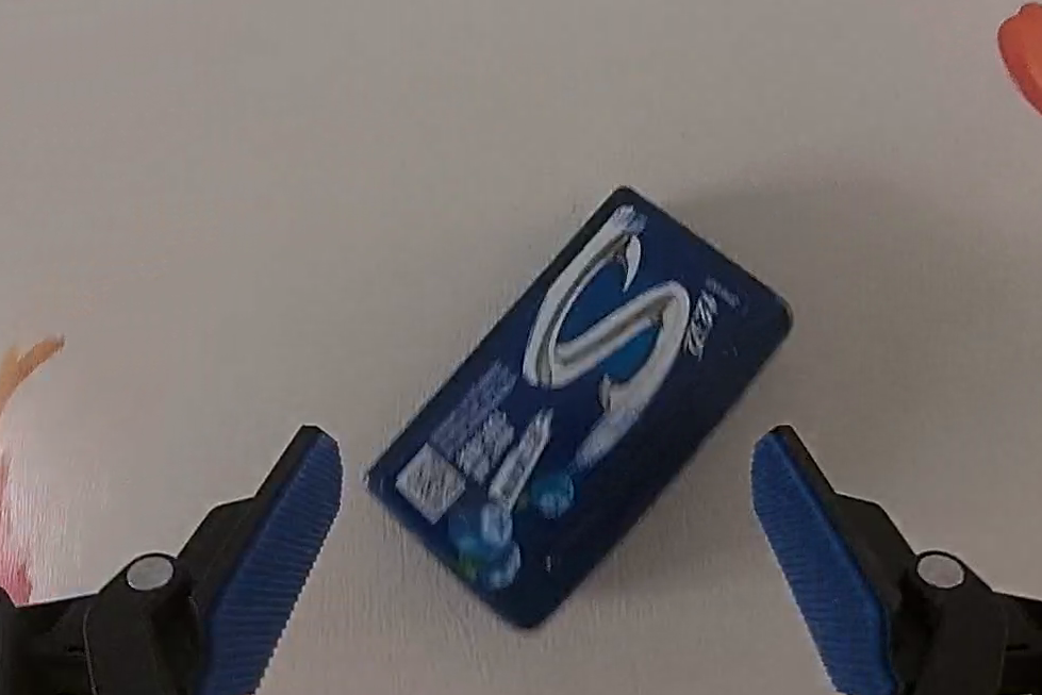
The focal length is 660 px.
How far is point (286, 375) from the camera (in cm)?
15.7
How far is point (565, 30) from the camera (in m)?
0.178
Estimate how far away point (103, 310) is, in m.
0.164
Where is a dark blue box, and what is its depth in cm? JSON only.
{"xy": [594, 390], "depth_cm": 13.2}
